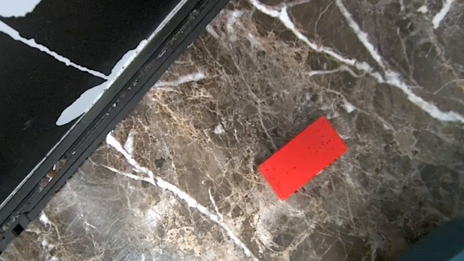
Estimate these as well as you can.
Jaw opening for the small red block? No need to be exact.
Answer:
about 29mm
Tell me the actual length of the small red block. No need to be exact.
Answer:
about 57mm
